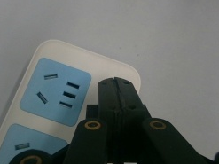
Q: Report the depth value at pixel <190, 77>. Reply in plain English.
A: The camera is separated from pixel <190, 77> by 16.7 centimeters.
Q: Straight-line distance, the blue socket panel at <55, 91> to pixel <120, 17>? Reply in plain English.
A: The distance separating the blue socket panel at <55, 91> and pixel <120, 17> is roughly 9.3 centimeters.
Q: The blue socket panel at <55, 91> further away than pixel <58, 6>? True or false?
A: False.
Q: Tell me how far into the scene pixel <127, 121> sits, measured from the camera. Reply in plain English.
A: The camera sees pixel <127, 121> at a depth of 7.4 centimeters.
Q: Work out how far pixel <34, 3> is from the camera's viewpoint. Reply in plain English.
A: From where the picture was taken, pixel <34, 3> is about 15.7 centimeters away.
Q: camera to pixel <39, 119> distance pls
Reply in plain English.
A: The range from the camera to pixel <39, 119> is 10.9 centimeters.
